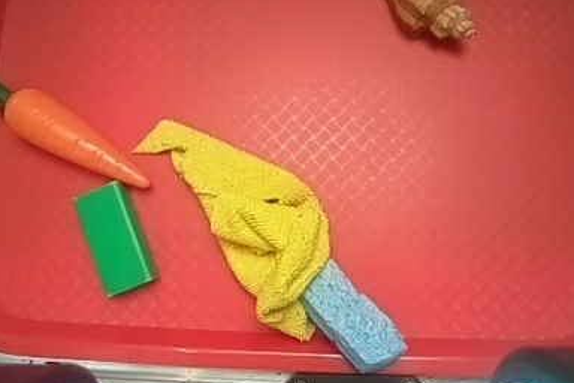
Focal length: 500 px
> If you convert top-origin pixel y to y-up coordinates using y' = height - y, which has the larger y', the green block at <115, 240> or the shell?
The shell
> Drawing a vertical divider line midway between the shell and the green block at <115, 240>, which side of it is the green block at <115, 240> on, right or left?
Left
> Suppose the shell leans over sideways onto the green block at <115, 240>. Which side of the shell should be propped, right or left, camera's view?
Left
